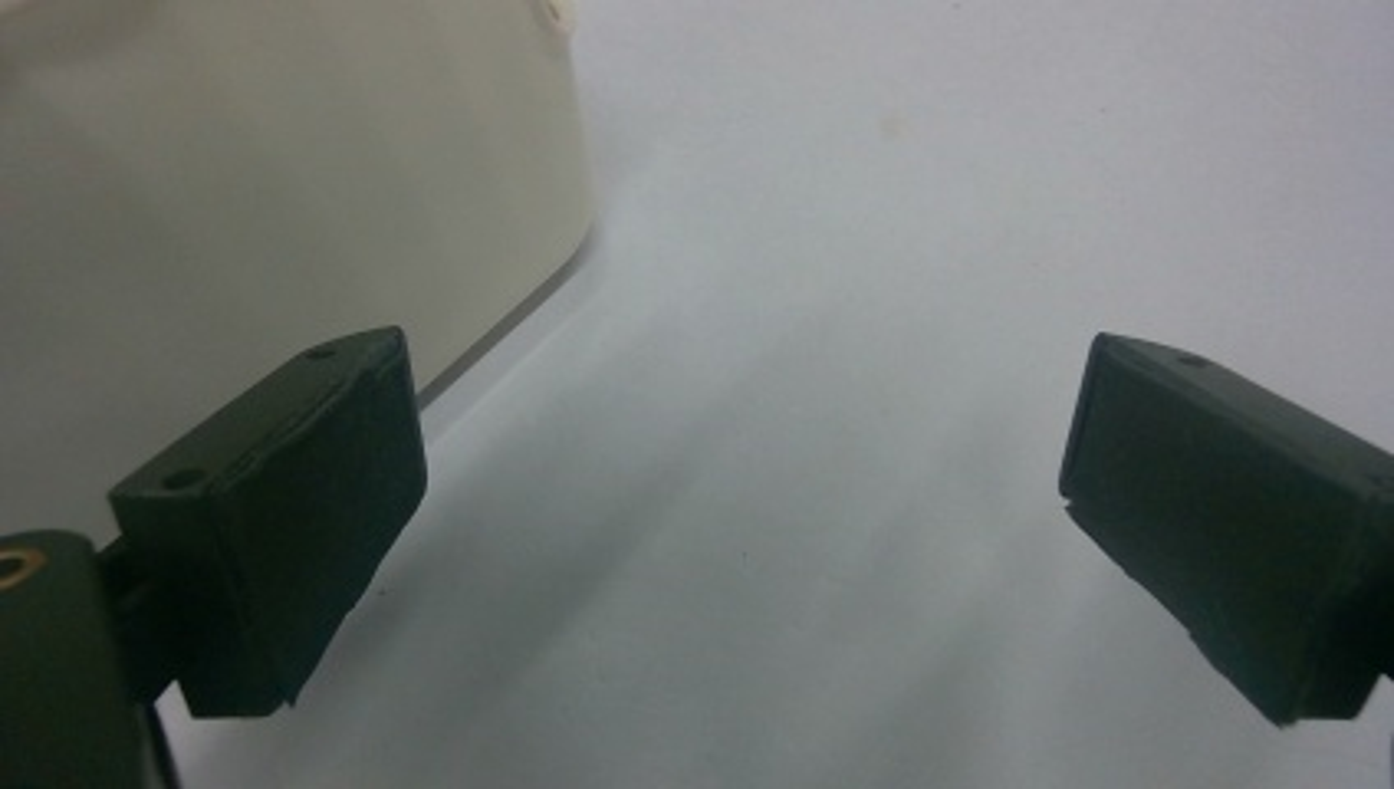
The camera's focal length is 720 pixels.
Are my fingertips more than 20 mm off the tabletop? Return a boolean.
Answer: true
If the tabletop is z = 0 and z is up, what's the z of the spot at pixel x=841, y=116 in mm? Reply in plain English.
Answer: The spot at pixel x=841, y=116 is 0 mm above the tabletop.
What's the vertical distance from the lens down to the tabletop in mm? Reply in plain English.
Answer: The camera is 120 mm above the tabletop.
